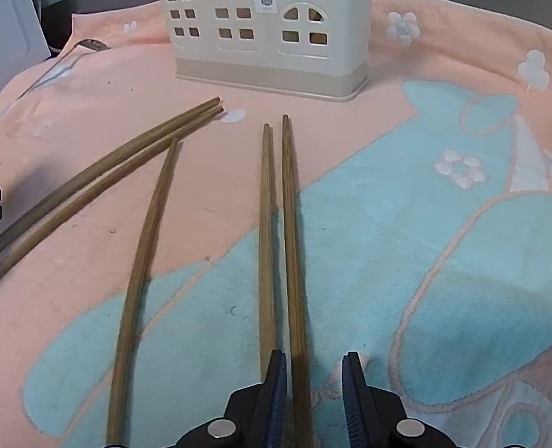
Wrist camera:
Question: Which is more close to camera, the surface at <132, 70> or the surface at <429, 85>?
Answer: The surface at <429, 85>.

Question: How far from the camera would you say the surface at <43, 49> is? Roughly is fine.
Answer: ~52 centimetres.

Question: Let me know whether the surface at <473, 288> is farther from the camera than 37 centimetres. Write 1 for yes and 0 for no.
Answer: 0

Question: The surface at <34, 210> is it farther from camera than the surface at <421, 91>? Write 1 for yes and 0 for no.
Answer: 0

Question: How far is it from the surface at <421, 91> over to the surface at <429, 85>? Roughly is fine.
Answer: ~2 centimetres.

